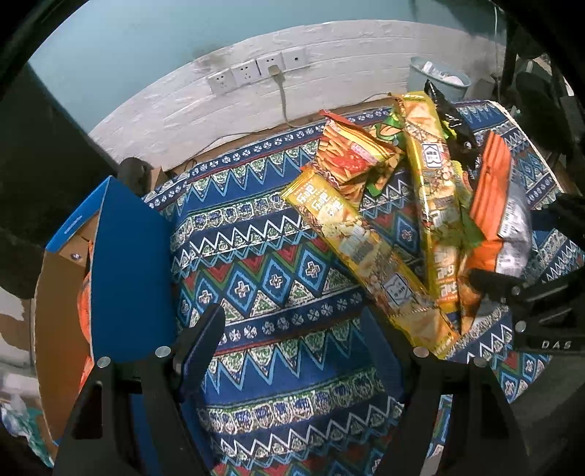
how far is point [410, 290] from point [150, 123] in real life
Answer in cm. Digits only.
88.9
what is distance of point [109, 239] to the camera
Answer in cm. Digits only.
14.8
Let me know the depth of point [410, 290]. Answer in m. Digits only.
0.161
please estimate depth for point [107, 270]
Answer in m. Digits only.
0.137
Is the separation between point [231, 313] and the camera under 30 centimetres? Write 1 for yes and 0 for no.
1
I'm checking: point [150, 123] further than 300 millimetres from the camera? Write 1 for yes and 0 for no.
1
